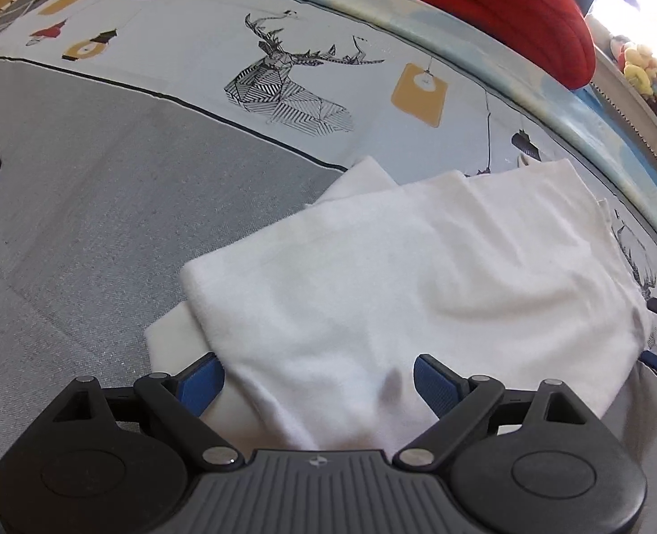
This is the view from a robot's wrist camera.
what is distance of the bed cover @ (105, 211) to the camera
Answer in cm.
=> About 19.3 cm
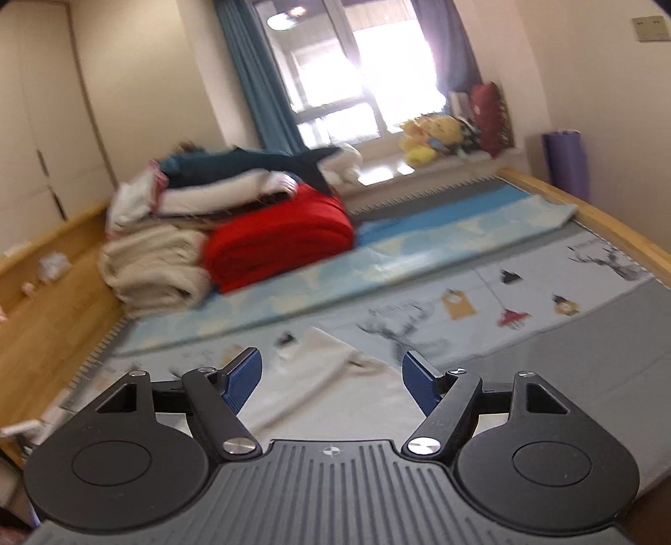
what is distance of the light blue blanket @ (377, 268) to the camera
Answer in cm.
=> About 101.9 cm
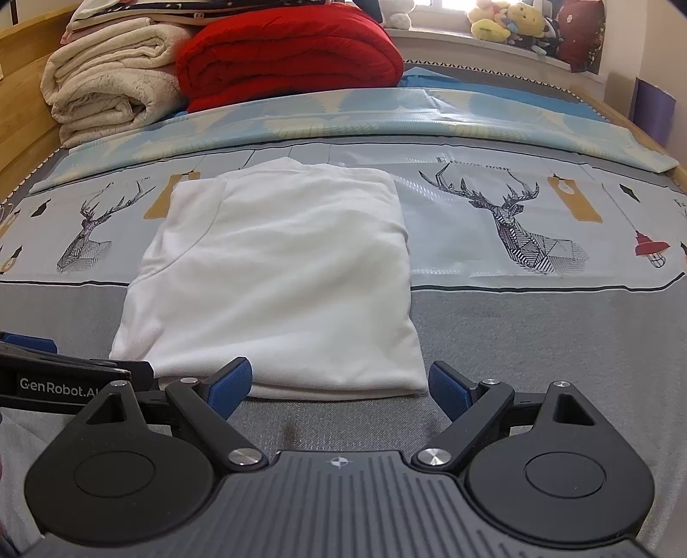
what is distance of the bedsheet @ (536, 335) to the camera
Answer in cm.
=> About 25.0 cm
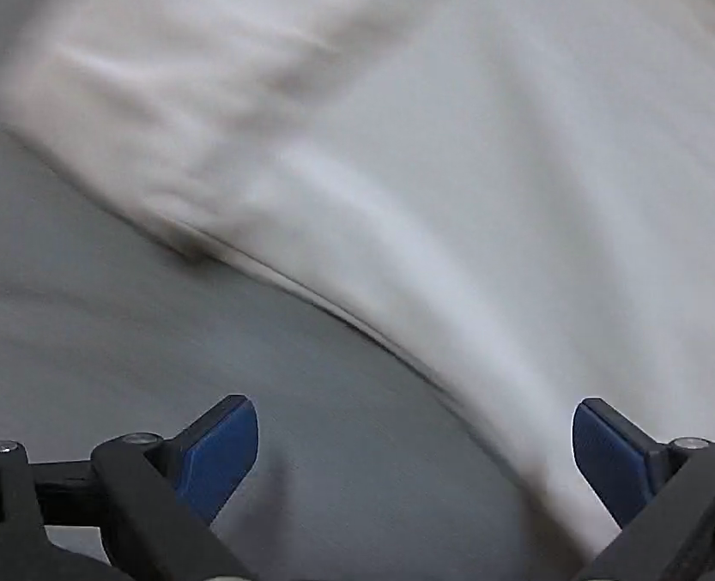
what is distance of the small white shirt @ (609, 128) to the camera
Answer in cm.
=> About 27.3 cm
